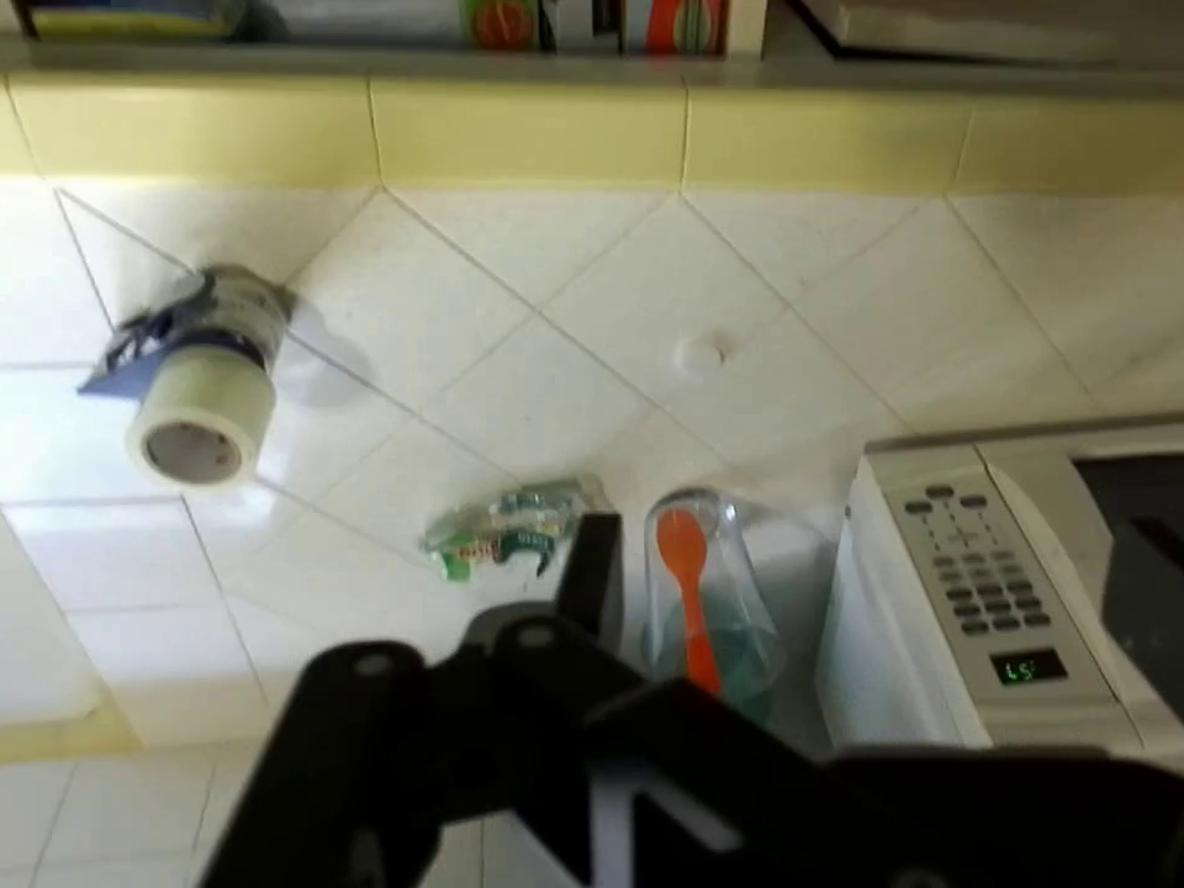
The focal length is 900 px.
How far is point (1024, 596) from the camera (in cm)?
52.0
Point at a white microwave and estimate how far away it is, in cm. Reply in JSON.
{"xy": [971, 661], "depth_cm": 48.9}
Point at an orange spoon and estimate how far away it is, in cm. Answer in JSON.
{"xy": [680, 538], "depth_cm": 63.3}
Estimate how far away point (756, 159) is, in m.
0.487
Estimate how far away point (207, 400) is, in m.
0.427
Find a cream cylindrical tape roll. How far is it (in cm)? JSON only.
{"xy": [197, 429], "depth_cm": 43.4}
